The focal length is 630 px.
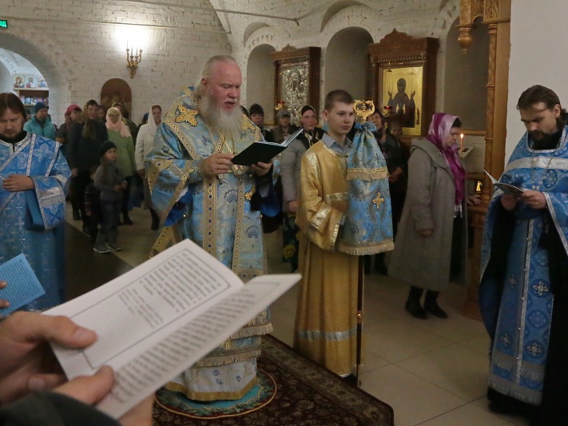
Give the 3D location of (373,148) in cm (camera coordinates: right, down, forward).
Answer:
(50, -36, 355)

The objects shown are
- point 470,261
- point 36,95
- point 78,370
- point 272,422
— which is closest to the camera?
point 78,370

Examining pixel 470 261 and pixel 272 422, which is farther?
pixel 470 261

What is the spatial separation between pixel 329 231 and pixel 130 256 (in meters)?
4.38

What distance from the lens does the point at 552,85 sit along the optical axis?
4.44m

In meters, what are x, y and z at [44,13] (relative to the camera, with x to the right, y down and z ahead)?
(-4.97, -4.12, 13.07)

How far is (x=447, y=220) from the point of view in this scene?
16.7 feet

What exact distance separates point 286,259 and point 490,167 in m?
2.54

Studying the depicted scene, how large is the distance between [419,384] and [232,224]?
1562mm

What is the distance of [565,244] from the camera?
10.4ft

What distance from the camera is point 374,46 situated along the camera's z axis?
10.4 metres

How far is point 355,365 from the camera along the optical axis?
3.98 meters

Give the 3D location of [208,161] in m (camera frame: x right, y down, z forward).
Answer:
(-0.38, -0.26, 3.15)

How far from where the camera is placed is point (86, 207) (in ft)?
26.0

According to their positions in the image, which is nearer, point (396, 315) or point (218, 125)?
point (218, 125)

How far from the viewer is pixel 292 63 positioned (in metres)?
12.7

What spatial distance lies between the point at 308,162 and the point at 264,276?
2.47 metres

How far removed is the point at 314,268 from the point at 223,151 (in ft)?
3.02

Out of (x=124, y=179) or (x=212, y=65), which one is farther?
(x=124, y=179)

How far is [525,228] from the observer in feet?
11.0

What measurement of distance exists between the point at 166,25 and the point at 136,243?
25.5 feet

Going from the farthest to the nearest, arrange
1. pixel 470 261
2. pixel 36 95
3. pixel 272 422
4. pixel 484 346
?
pixel 36 95
pixel 470 261
pixel 484 346
pixel 272 422

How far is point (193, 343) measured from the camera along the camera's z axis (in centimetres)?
94
